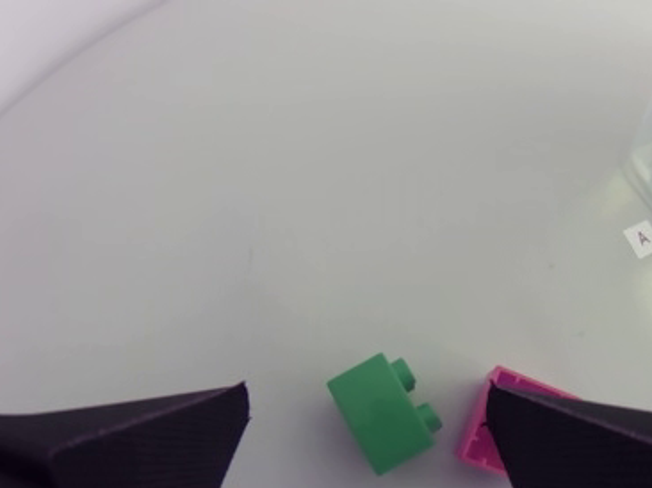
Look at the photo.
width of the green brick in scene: 2.0 centimeters
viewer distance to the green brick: 11.6 centimeters
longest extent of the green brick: 3.3 centimeters
